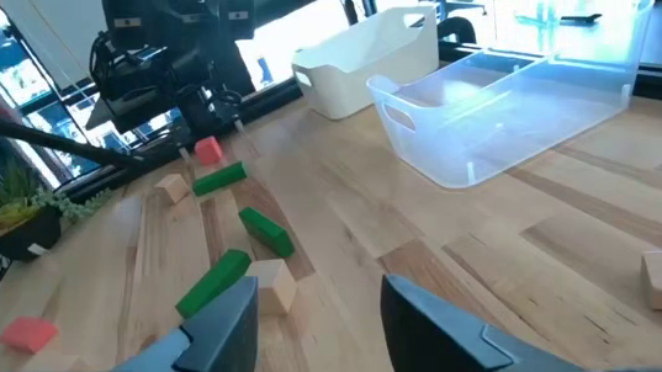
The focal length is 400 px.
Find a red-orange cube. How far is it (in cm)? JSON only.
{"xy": [30, 331], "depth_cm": 40.2}
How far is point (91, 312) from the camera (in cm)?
41.3
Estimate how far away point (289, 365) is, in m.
0.265
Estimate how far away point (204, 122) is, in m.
0.689
